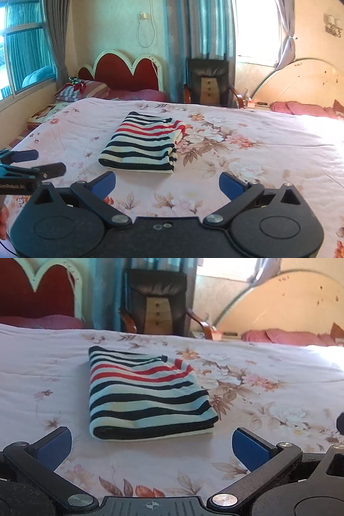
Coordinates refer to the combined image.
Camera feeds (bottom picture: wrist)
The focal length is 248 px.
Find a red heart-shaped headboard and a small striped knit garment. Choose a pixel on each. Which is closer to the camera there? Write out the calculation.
Red heart-shaped headboard: pixel (21, 290), depth ~ 171.2 cm
Small striped knit garment: pixel (148, 398), depth ~ 42.4 cm
Compare the depths: 42.4 < 171.2
Closer: small striped knit garment
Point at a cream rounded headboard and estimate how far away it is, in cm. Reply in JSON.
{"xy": [294, 306], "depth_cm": 195.8}
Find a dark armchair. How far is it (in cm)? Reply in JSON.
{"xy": [158, 300], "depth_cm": 167.8}
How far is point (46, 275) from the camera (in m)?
1.700
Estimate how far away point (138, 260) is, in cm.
169.8
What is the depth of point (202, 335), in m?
2.021
